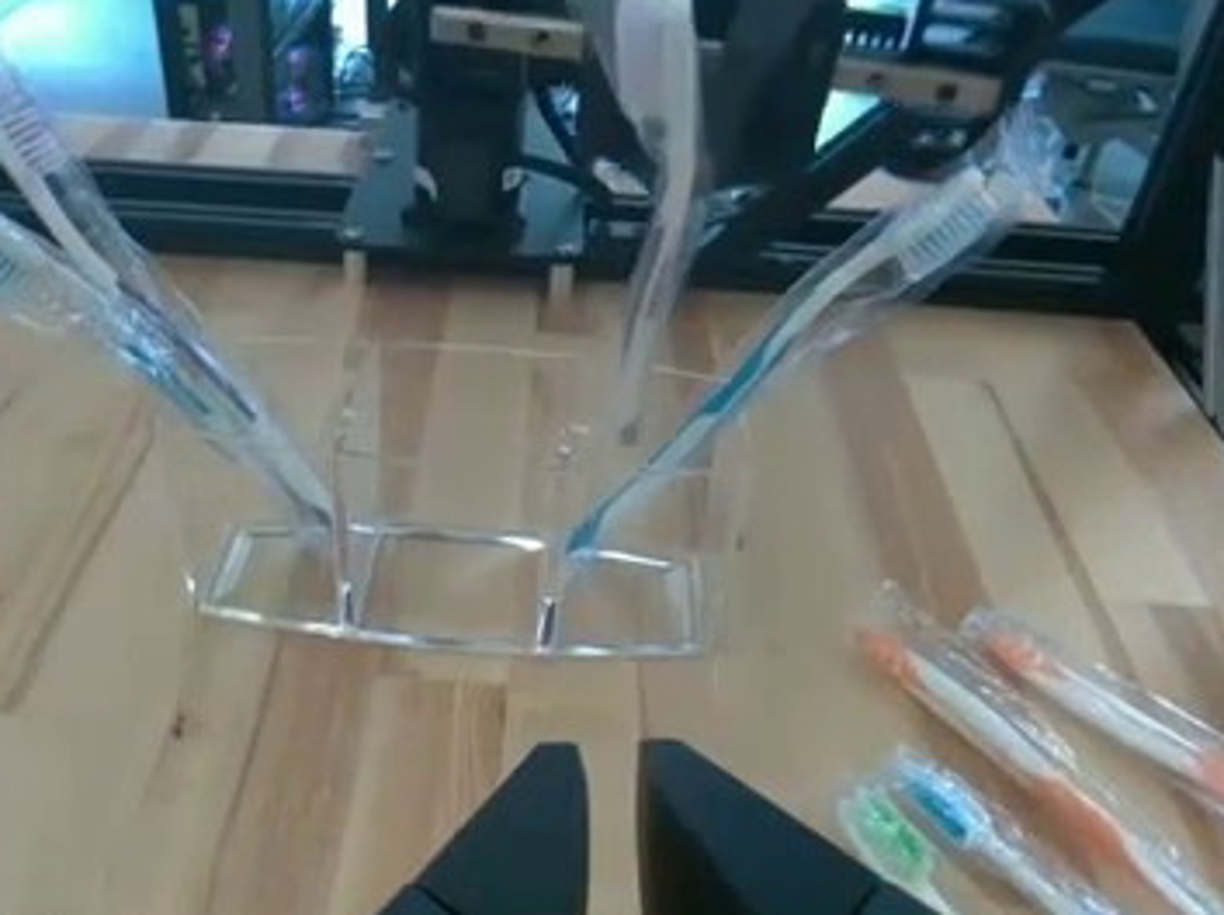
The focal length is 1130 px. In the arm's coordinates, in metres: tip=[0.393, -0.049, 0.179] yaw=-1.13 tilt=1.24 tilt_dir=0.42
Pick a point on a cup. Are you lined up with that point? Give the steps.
Cup: pixel (459, 584)
Spot straight below the gripper: below the picture
Error right in the picture ≈ -0.024 m
Error up in the picture ≈ 0.244 m
Picture right, in the arm's axes = (cos(yaw), sin(yaw)) = (cos(-1.13), sin(-1.13)) = (0.427, -0.904)
Picture up, in the arm's axes = (-sin(yaw), cos(yaw)) = (0.904, 0.427)
Move = error right × picture right + error up × picture up = -0.024 × (0.427, -0.904) + 0.244 × (0.904, 0.427) = (0.210, 0.126) m
Goal = tip + move = (0.393, -0.049) + (0.210, 0.126) = (0.603, 0.077) m
Length of the move = √(0.210² + 0.126²) = 0.245 m
Lined up (within 0.02 m)? 0.245 ≥ 0.02, so no
